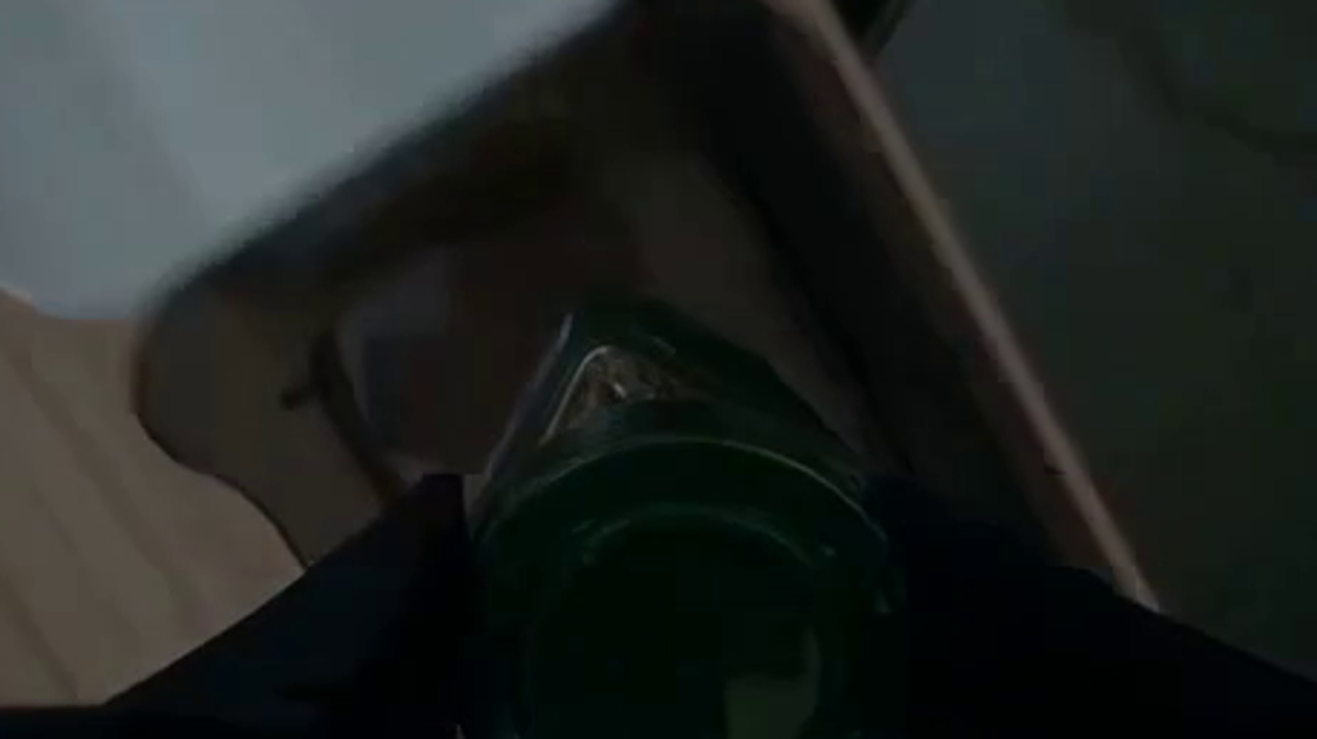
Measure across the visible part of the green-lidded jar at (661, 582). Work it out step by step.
Physical size ≈ 4.1 cm
Edge pixels: (475, 582), (904, 582)
Apparent size = 904 - 475 = 429 px
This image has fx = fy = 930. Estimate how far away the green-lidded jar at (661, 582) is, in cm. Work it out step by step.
Depth = focal length · physical size / apparent size = 930 · 4.1 / 429 = 8.9 cm
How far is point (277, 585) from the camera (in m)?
0.25
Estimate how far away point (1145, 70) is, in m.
1.15
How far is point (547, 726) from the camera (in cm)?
8.7
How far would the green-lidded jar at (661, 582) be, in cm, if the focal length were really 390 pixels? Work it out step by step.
Depth = focal length · physical size / apparent size = 390 · 4.1 / 429 = 3.7 cm
